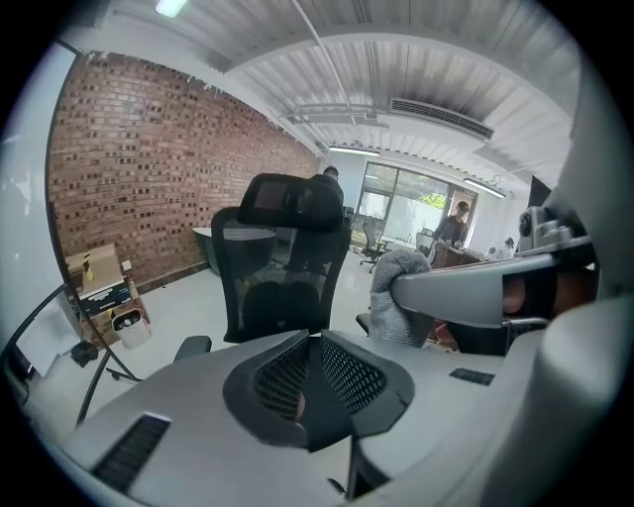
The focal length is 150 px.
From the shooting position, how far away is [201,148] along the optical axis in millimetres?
1182

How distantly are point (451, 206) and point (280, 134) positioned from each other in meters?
4.066

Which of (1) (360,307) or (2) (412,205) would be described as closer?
(1) (360,307)

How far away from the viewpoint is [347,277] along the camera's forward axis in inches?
88.60

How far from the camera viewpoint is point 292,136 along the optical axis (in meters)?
2.357

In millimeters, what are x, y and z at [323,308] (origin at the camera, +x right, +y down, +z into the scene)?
(25, 238, 591)

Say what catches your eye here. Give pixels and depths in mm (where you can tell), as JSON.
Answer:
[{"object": "chair", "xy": [281, 266], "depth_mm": 485}, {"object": "cloth", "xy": [387, 319]}]

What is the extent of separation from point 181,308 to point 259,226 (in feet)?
4.475

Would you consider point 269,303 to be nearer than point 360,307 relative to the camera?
Yes

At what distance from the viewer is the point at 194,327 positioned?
3.038 feet

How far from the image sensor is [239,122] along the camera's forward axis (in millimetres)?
1416

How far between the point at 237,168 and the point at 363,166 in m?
2.796

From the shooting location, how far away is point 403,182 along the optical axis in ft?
10.143

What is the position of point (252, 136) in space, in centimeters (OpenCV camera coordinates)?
(-89.9, -158.8, 167.3)

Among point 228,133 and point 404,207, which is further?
point 404,207

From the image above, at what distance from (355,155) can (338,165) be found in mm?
477

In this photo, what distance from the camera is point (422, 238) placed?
270.0cm

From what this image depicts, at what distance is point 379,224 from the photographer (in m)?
3.371
